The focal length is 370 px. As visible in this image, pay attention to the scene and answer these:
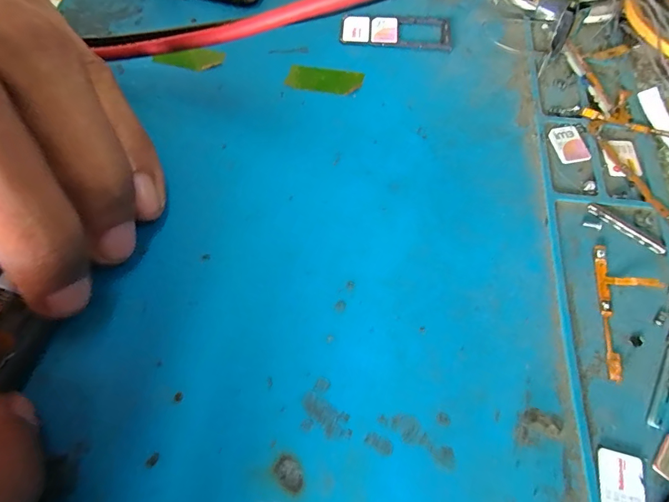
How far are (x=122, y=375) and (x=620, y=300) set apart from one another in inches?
4.72

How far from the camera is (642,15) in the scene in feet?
0.380

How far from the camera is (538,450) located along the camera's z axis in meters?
0.078

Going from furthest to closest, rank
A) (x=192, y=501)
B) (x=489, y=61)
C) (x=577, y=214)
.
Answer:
1. (x=489, y=61)
2. (x=577, y=214)
3. (x=192, y=501)

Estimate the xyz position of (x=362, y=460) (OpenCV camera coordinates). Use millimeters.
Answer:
(6, 44, 78)

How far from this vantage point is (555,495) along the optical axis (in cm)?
7.4

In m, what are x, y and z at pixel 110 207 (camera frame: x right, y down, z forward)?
(-0.048, -0.009, 0.079)

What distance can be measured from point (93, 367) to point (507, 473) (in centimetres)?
9.3

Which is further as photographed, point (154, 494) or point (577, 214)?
point (577, 214)

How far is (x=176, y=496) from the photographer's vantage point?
0.246 feet

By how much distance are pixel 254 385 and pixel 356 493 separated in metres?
0.031

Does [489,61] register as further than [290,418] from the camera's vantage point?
Yes

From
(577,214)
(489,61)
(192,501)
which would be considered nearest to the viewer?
(192,501)

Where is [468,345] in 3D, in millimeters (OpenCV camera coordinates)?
(32, 22, 87)

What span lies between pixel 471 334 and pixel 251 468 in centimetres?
5.7

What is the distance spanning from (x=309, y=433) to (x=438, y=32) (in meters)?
0.131

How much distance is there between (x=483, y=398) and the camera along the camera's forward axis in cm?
8.2

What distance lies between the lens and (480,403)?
0.082 metres

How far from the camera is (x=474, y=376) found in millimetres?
85

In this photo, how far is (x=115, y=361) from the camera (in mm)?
86

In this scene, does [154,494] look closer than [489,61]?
Yes

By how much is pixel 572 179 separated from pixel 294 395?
0.315 feet

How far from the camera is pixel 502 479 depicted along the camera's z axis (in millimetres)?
76
